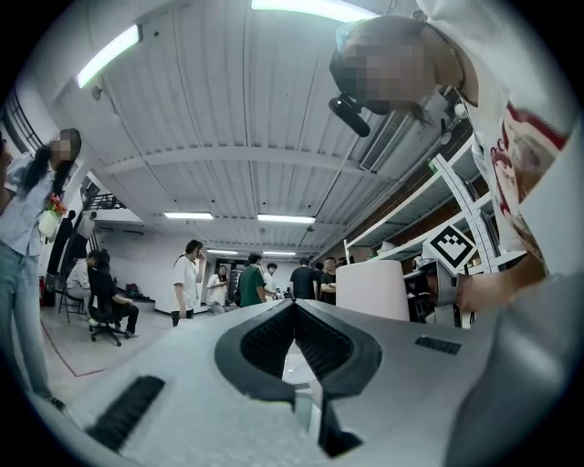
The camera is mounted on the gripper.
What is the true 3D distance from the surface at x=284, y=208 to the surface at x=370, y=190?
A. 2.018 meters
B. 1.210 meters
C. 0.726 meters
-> A.
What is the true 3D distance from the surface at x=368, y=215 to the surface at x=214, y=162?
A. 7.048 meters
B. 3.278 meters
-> B.
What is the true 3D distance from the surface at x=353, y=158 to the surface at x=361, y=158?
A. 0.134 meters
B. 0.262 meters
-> A.
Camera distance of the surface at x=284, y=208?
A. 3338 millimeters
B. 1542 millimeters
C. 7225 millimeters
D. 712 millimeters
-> A.
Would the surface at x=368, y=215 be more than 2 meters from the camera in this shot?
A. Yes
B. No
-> A.
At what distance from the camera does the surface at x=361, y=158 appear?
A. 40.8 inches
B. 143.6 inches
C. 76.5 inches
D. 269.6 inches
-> C.
